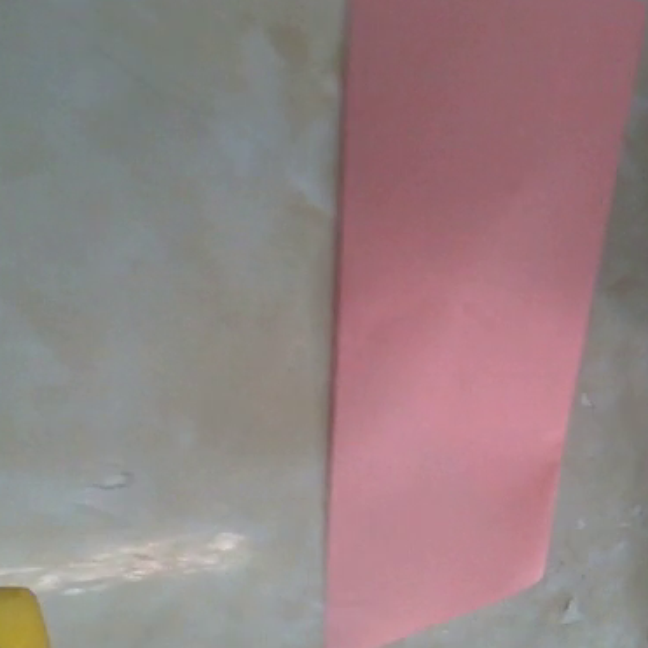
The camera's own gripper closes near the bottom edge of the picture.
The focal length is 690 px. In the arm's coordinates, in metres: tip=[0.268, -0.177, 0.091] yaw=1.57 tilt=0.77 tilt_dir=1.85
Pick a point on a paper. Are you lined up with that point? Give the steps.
Paper: at (491, 65)
Spot straight below the gripper: (139, 465)
Gap right in the picture ≈ 0.108 m
Gap up in the picture ≈ 0.093 m
Picture right, in the arm's axes = (cos(yaw), sin(yaw)) = (cos(1.57), sin(1.57)) = (0.001, 1.000)
Picture up, in the arm's axes = (-sin(yaw), cos(yaw)) = (-1.000, 0.001)
Move = gap right × picture right + gap up × picture up = 0.108 × (0.001, 1.000) + 0.093 × (-1.000, 0.001) = (-0.093, 0.108) m
Goal = tip + move = (0.268, -0.177) + (-0.093, 0.108) = (0.175, -0.069) m
Distance to move = √((-0.093)² + 0.108²) = 0.143 m
Lined up (within 0.02 m)? 0.143 ≥ 0.02, so no
